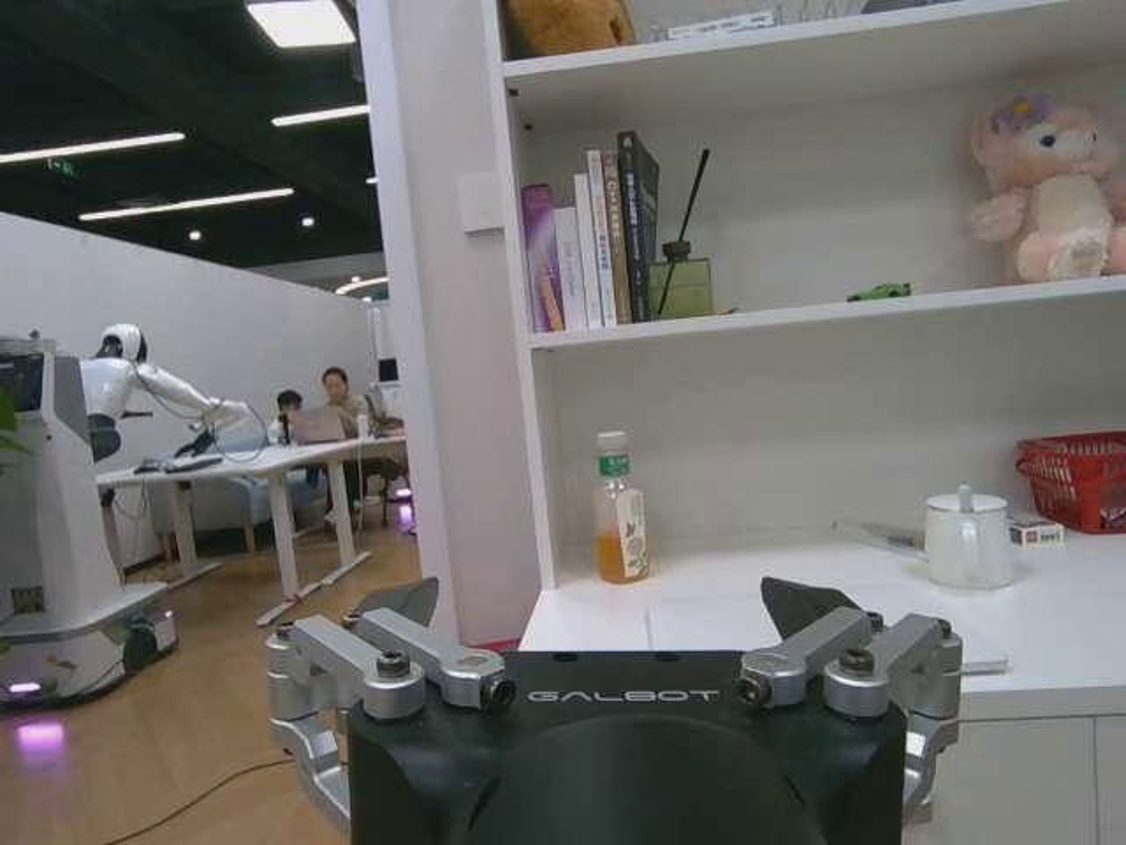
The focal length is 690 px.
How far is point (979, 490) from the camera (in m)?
1.11
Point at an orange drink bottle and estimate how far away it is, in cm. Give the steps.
Pixel: (620, 509)
Endpoints: (614, 431), (623, 584)
Apparent size = √((623 - 614)² + (584 - 431)²) = 153 px
Actual size ≈ 20.6 cm
Depth = focal length · actual size / apparent size = 690 · 20.6 / 153 = 92.9 cm
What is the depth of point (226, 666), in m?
2.74
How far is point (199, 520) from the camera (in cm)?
463.2
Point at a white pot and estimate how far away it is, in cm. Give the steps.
Pixel: (966, 539)
Endpoints: (969, 486), (969, 588)
Apparent size = 588 - 486 = 102 px
Actual size ≈ 12.1 cm
Depth = focal length · actual size / apparent size = 690 · 12.1 / 102 = 81.9 cm
